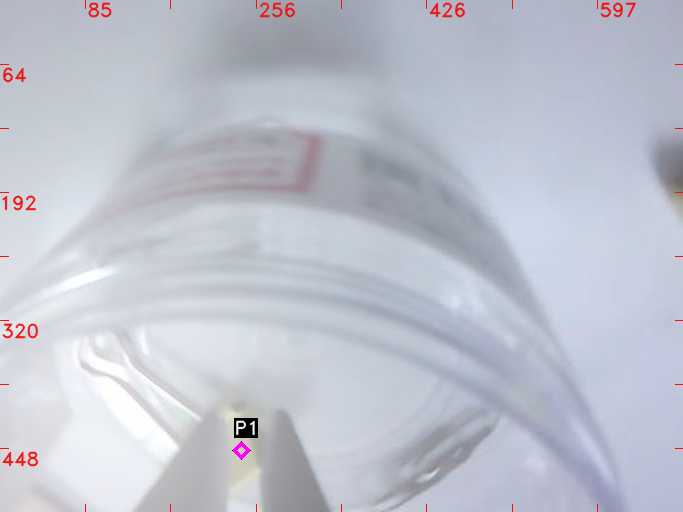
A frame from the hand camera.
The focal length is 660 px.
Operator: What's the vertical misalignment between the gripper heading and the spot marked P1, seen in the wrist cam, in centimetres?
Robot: According to the wrist camera, the spot marked P1 sits relative to the claw's center line at 4.4 cm down.
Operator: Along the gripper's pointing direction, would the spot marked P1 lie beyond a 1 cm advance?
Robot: yes
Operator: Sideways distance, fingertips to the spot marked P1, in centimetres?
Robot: Lining my fingers up with the spot marked P1 takes a sideways move of 0.7 cm left.
